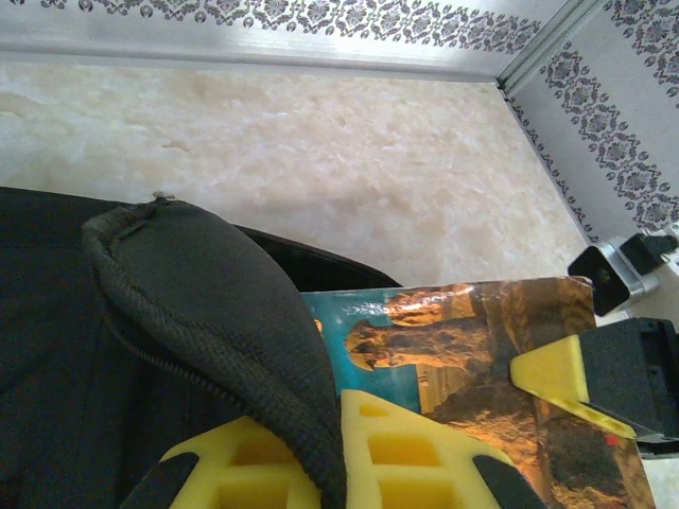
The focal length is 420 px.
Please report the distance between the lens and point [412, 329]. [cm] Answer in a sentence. From the viewpoint of this photo, point [412, 329] is 25.0 cm away.
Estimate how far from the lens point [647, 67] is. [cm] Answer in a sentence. Along the camera's viewing axis, point [647, 67] is 63.7 cm out.
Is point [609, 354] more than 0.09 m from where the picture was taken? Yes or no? Yes
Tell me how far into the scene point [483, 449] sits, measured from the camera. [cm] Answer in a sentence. Relative to the camera, point [483, 449] sits at a depth of 6.5 cm.
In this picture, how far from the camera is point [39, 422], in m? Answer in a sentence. Point [39, 422] sits 0.286 m from the camera.
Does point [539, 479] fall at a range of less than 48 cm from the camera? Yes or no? Yes
